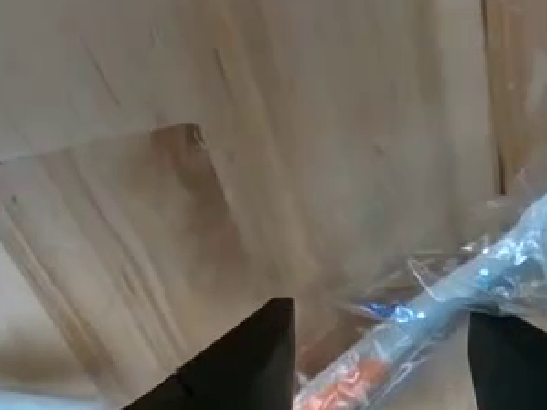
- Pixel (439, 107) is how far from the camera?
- 3.4 in
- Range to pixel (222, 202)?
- 3.9 in
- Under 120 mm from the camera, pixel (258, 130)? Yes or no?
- Yes
